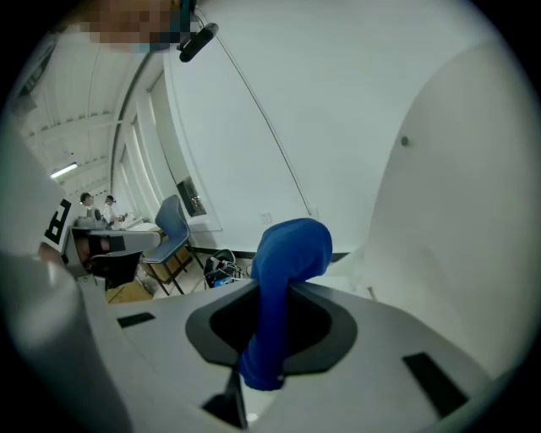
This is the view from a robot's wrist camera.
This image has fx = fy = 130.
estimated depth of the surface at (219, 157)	87.5 centimetres.
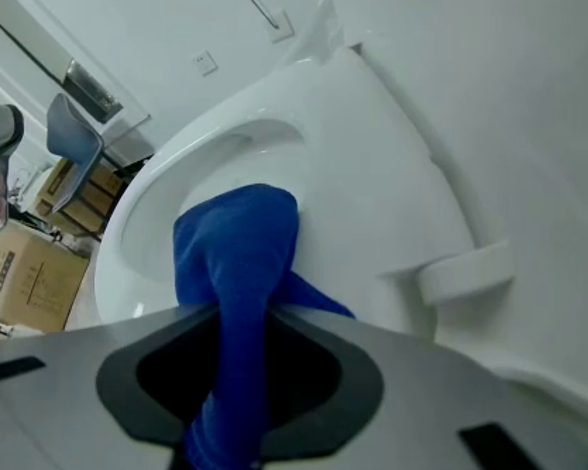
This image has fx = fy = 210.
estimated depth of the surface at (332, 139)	15.5 centimetres.
